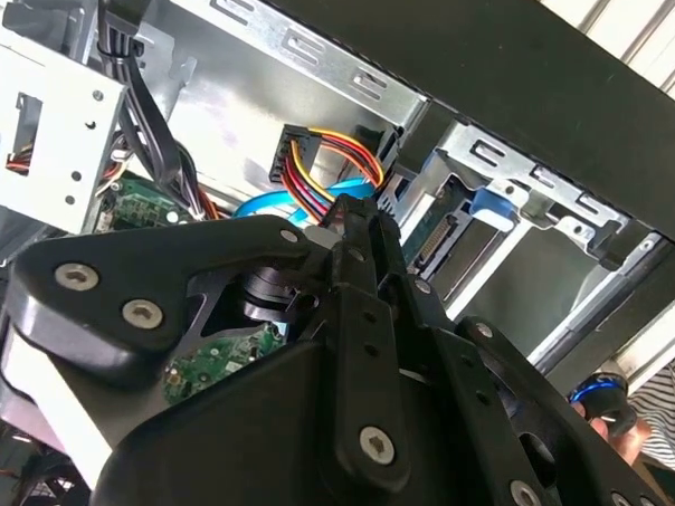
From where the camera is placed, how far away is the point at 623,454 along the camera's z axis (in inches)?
17.31

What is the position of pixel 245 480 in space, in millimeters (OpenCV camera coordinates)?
(-12, 30, 57)

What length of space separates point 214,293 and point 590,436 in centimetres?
8.6

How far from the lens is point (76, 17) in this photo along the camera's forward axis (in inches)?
5.96

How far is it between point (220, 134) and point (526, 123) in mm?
225

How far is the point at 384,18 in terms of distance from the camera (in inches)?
4.79

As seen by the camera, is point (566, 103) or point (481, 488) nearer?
point (481, 488)

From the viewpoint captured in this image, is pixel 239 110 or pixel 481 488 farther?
pixel 239 110

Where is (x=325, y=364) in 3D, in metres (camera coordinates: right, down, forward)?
(-0.002, 0.020, 0.081)

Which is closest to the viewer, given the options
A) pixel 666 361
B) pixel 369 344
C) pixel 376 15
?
pixel 369 344

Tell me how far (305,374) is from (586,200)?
13.0cm

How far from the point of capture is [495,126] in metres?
0.138

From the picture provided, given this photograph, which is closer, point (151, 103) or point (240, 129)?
point (151, 103)

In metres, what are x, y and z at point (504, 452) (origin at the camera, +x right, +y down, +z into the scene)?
(0.028, 0.033, 0.073)

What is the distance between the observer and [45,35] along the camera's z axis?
0.144 meters

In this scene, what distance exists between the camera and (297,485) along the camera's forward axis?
2.36 inches

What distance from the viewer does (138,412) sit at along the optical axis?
6.5 centimetres

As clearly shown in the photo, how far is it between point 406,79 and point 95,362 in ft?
0.359

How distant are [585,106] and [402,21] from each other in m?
0.063

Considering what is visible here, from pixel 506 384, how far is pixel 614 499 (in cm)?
3.1

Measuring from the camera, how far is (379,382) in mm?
76

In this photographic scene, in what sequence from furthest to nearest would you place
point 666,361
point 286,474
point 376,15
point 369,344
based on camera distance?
point 666,361, point 376,15, point 369,344, point 286,474

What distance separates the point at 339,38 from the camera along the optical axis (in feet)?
0.406
